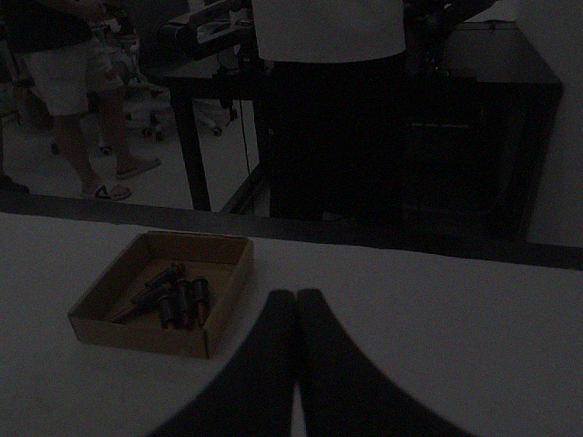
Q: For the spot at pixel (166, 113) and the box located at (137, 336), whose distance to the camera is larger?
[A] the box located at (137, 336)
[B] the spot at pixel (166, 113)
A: [B]
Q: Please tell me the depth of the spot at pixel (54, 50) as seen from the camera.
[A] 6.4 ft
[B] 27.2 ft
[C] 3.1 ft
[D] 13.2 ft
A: [A]
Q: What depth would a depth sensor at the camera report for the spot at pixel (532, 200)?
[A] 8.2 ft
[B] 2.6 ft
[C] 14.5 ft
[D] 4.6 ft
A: [D]
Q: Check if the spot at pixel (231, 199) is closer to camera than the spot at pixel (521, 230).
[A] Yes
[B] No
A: [B]
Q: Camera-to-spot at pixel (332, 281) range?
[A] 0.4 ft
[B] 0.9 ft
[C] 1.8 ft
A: [C]
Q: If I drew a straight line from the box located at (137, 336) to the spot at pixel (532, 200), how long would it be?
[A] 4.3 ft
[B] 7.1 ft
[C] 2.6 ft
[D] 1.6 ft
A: [A]
